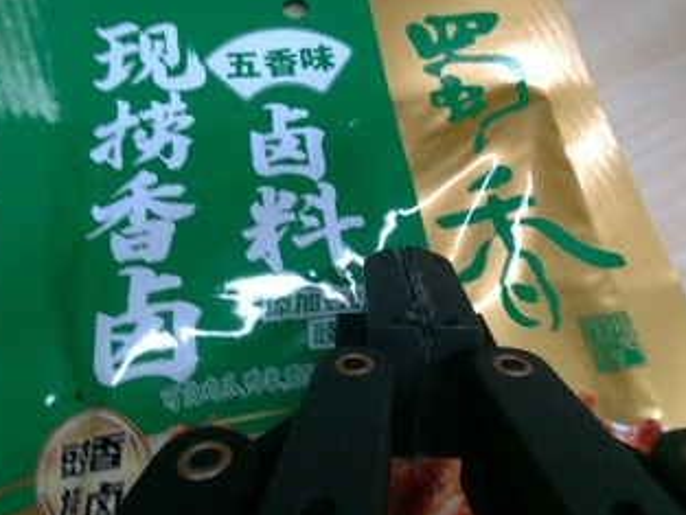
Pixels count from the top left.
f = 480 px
how far is point x=152, y=169 from the green-gold sauce packet near x=226, y=215 in real life
(1) 0.8 cm (2) 1.4 cm (3) 2.5 cm (4) 0.5 cm
-> (3)
which is deeper the green-gold sauce packet near x=226, y=215 or point x=18, y=27
(1) the green-gold sauce packet near x=226, y=215 (2) point x=18, y=27
-> (2)
Say whether point x=152, y=169 sits closer to the lens than point x=20, y=481 does.
(1) No (2) Yes
-> (1)
Distance from point x=20, y=481 to point x=310, y=196?
(1) 18.8 cm (2) 4.2 cm (3) 39.5 cm (4) 8.9 cm
-> (4)
Say the depth of point x=310, y=196.
(1) 8.4 cm (2) 17.5 cm (3) 12.1 cm
-> (3)
Which of point x=290, y=285 and point x=218, y=112 is at the greater distance from the camera?
(1) point x=290, y=285 (2) point x=218, y=112
-> (2)
